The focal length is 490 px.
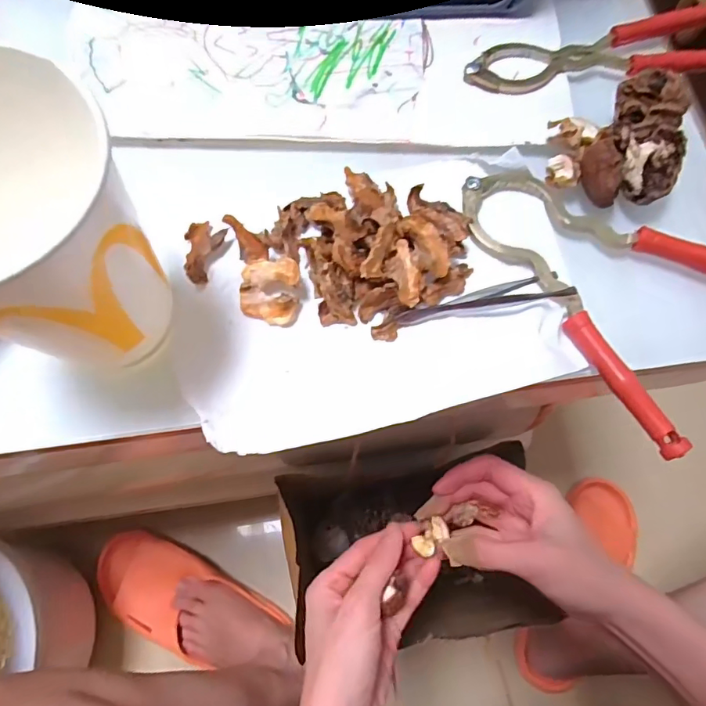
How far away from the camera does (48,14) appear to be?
0.297 metres

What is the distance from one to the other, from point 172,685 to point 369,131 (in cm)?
39.6

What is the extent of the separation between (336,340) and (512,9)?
0.229 m

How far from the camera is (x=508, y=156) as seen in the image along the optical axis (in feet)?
0.809

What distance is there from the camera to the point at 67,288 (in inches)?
5.78

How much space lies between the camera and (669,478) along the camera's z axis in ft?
2.199

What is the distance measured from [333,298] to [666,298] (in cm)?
16.4

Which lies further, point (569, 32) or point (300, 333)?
point (569, 32)

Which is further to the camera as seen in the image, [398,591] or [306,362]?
[398,591]

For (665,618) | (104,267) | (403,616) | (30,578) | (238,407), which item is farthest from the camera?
(30,578)

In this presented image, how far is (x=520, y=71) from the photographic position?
0.278 metres

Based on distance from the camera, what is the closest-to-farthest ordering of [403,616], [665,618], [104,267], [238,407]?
1. [104,267]
2. [238,407]
3. [665,618]
4. [403,616]

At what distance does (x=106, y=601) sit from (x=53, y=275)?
60.6cm

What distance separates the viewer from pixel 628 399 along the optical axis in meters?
0.208

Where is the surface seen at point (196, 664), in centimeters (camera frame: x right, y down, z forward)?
(-18.5, 37.2, 57.0)

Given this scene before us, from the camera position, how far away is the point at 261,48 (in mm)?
286

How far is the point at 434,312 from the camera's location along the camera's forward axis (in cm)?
22.9

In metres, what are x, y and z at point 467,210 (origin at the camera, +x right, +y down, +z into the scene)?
(0.057, -0.070, 0.244)

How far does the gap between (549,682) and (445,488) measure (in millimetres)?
430

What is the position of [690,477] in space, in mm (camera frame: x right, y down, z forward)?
(476, 176, 656)

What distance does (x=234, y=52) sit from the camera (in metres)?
0.286

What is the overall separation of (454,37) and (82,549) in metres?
0.673
